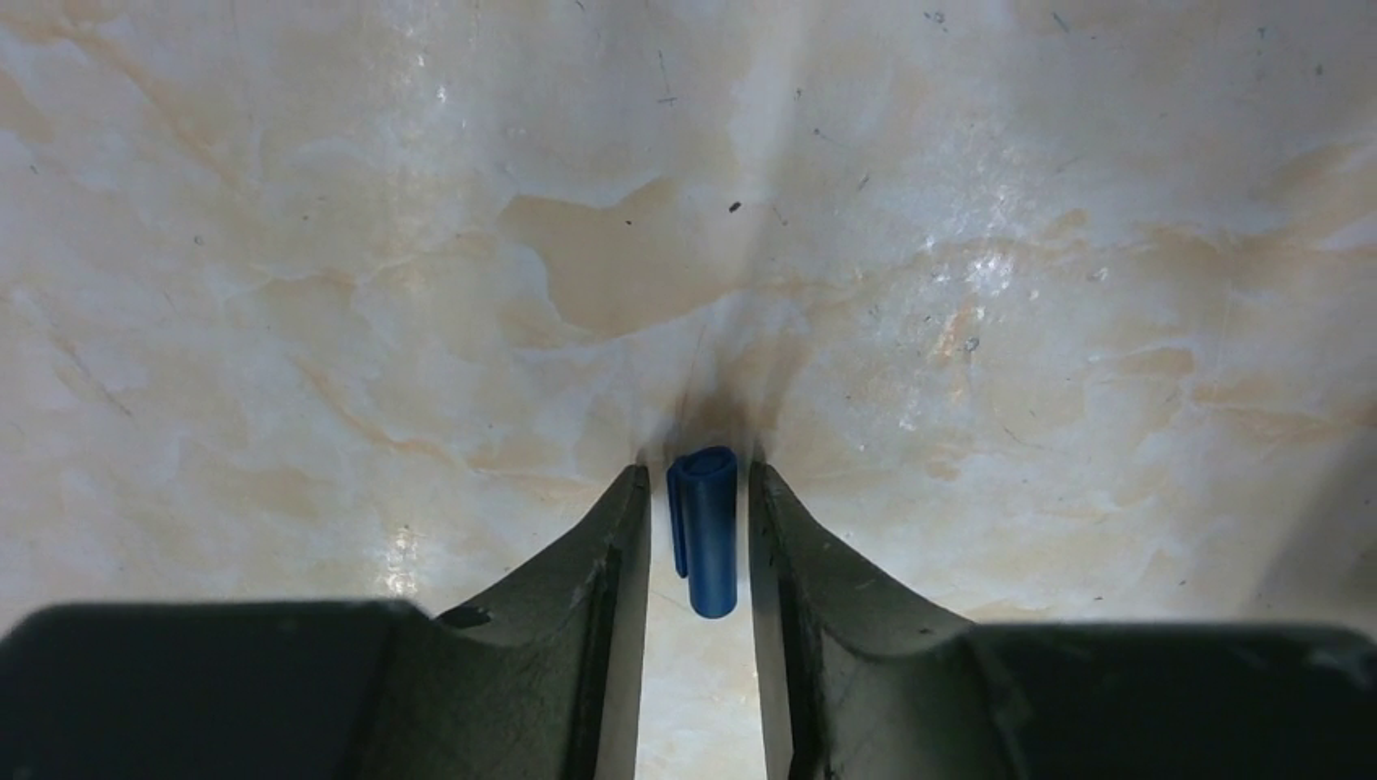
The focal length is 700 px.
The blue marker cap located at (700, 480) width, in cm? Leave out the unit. 1.4
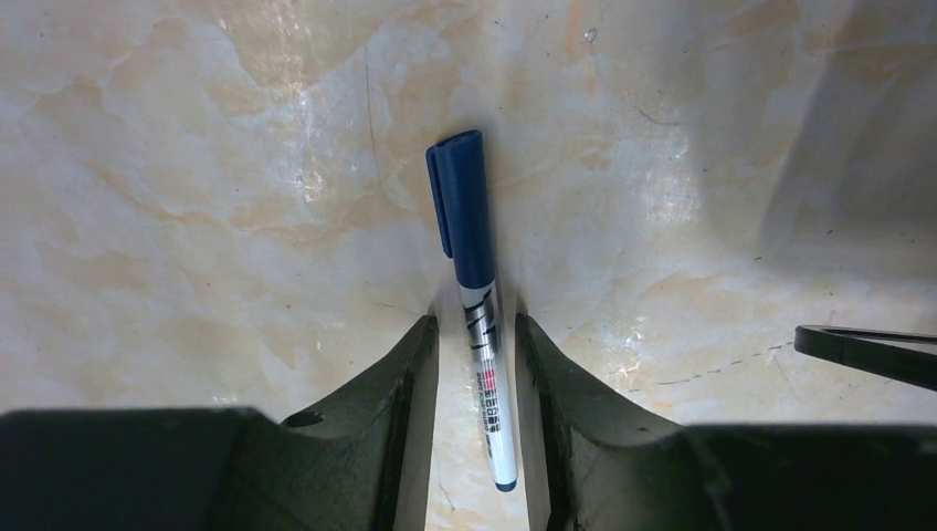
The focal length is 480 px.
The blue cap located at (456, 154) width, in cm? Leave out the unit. 1.4
